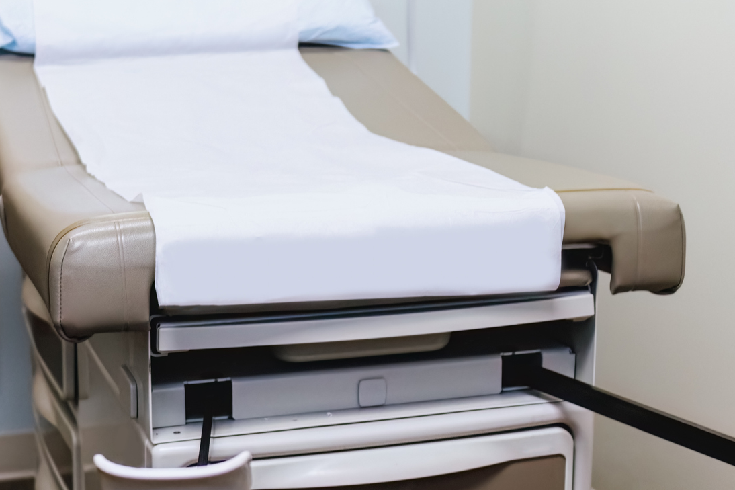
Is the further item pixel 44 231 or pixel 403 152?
pixel 403 152

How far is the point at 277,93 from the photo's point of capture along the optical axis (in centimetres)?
150

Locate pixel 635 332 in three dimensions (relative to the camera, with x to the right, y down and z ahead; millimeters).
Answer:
(427, 139, 1757)

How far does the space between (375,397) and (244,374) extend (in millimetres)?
128

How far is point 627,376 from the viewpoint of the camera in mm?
1780

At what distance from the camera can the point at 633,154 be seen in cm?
172

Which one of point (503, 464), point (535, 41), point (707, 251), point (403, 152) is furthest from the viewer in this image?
point (535, 41)

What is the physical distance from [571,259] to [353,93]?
56 centimetres

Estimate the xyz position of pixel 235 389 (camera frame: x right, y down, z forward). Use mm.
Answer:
(-120, 132, 1002)

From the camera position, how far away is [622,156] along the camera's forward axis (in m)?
1.75

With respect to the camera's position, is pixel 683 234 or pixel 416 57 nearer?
pixel 683 234

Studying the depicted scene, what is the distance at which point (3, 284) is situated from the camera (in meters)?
2.06

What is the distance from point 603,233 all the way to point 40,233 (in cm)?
51

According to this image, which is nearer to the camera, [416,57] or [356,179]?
[356,179]

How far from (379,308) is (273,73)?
0.65 metres

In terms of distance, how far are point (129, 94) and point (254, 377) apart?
0.57 m

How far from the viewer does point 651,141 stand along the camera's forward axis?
5.49 feet

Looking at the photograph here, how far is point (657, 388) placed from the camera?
5.59ft

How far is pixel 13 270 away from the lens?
81.4 inches

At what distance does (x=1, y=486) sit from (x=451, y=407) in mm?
1292

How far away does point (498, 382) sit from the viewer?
3.61ft

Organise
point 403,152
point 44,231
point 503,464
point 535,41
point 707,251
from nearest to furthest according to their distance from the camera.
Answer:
point 44,231 → point 503,464 → point 403,152 → point 707,251 → point 535,41

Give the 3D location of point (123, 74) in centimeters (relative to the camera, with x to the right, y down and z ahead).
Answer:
(-33, -23, 150)
